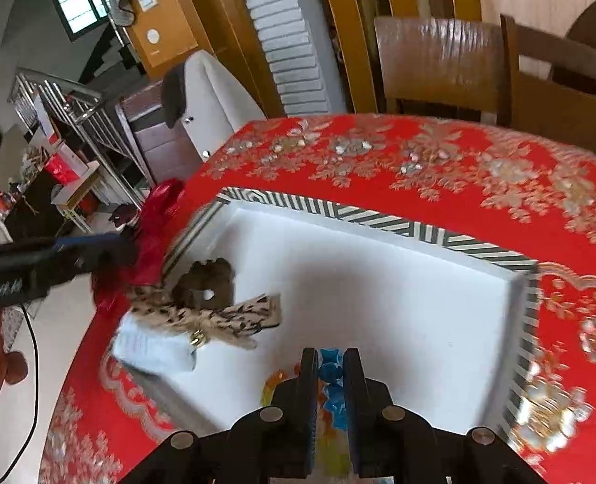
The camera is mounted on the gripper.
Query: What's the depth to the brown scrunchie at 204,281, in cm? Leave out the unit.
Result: 25.1
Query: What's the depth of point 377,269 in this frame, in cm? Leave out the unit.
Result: 24.0
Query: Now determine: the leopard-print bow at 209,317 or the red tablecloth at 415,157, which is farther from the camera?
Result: red tablecloth
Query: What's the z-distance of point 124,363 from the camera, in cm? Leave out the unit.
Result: 21.9
